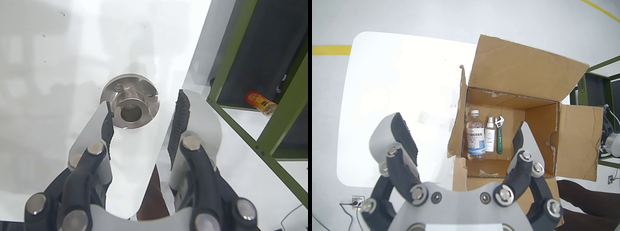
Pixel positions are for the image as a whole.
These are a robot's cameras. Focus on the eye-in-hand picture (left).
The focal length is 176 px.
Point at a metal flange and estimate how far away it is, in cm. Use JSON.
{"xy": [129, 105], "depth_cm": 15.3}
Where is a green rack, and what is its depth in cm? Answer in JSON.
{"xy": [283, 65], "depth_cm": 70.9}
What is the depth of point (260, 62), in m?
0.687
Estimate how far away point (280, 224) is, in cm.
169.0
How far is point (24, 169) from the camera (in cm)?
19.6
